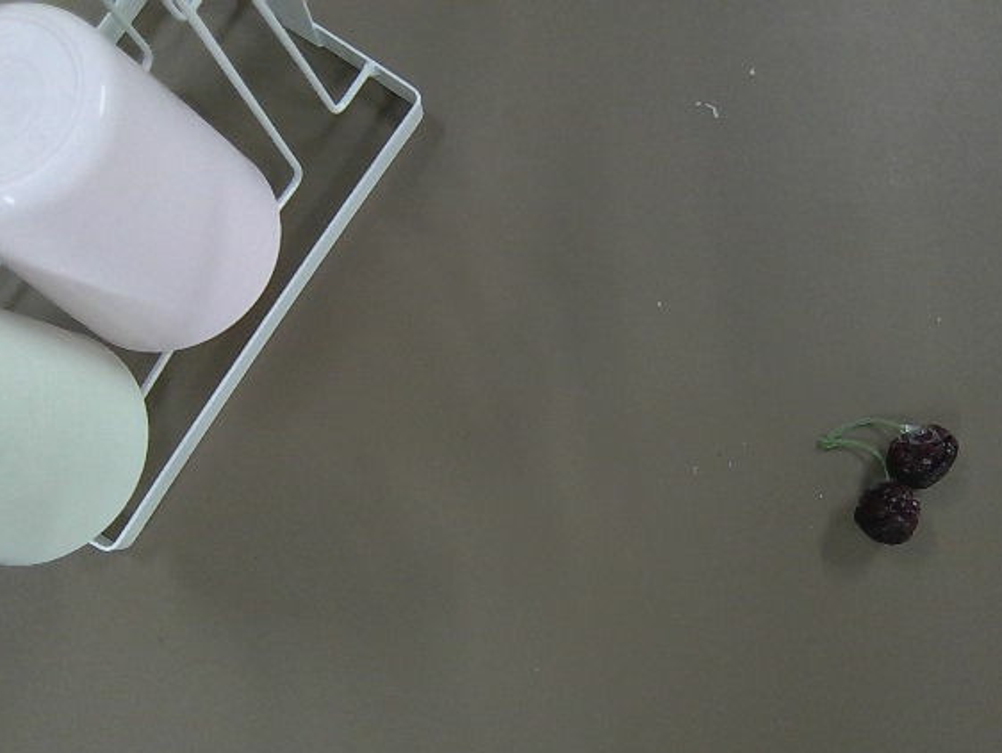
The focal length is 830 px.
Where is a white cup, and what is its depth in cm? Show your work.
Pixel: (97, 182)
Endpoints: (16, 271), (164, 88)
Size in pixels = √((164 − 16)² + (271 − 88)²) = 235 px
Physical size ≈ 6.1 cm
Distance = focal length × physical size / size in pixels = 830 × 6.1 / 235 = 21.5 cm
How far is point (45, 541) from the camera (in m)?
0.242
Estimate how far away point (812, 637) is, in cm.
35.2
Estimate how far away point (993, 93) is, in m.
0.379
